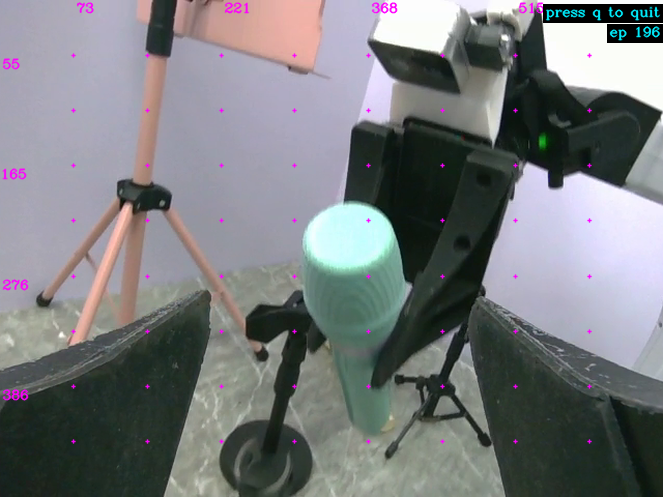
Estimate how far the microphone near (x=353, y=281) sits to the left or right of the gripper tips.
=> Right: 0.5 cm.
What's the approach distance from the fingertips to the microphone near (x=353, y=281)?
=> About 1.6 cm.
